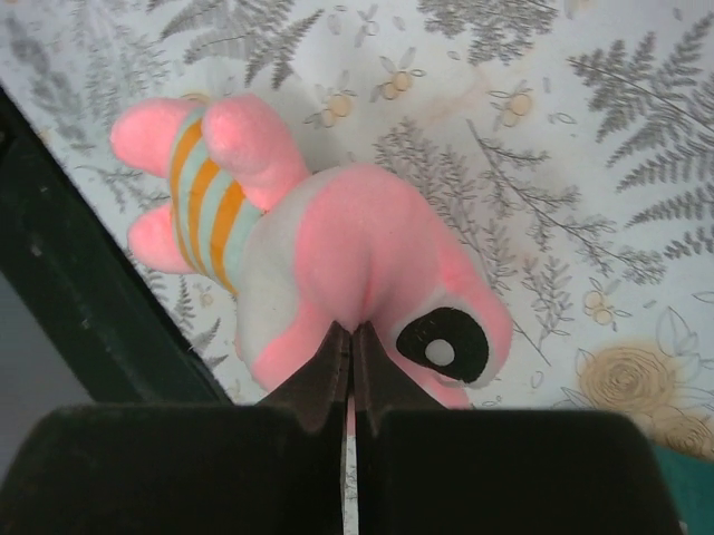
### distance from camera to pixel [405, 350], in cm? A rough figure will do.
15 centimeters

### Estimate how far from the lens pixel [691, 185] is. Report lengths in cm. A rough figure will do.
20 centimeters

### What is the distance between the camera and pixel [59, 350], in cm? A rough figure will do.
38 centimeters

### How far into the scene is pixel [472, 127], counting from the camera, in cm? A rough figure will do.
22 centimeters

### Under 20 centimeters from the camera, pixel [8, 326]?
no

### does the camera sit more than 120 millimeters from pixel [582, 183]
yes

